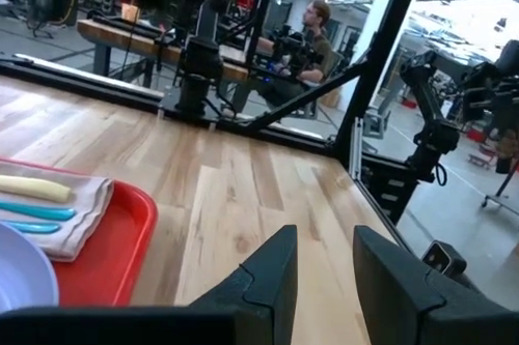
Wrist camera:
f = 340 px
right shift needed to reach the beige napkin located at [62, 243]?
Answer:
No.
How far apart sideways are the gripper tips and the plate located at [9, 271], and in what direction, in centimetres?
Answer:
Left by 22.4 centimetres.
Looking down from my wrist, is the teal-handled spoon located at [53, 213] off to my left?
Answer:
Yes.
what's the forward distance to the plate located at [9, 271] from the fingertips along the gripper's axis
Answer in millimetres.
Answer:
112 millimetres.
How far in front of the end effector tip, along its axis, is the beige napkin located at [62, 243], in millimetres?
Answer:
159 millimetres.
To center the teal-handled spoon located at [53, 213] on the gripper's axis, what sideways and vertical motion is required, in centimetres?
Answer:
Left by 25.5 centimetres, down by 8.4 centimetres.
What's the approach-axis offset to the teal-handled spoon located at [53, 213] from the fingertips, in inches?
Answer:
8.0 inches.
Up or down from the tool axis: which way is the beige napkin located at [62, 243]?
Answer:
Down.
